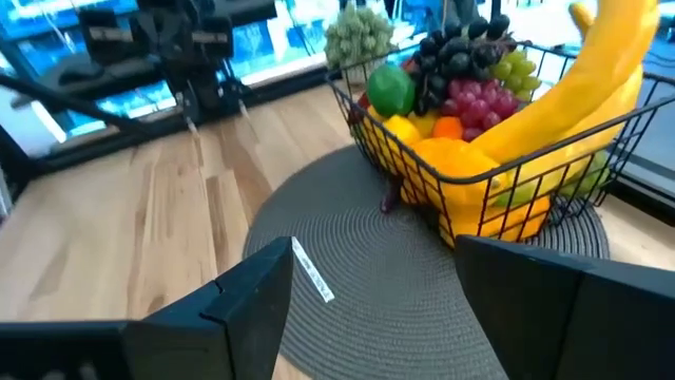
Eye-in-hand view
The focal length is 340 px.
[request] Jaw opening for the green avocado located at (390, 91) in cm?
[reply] 5.1 centimeters
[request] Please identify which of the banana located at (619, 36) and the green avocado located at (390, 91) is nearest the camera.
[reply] the banana
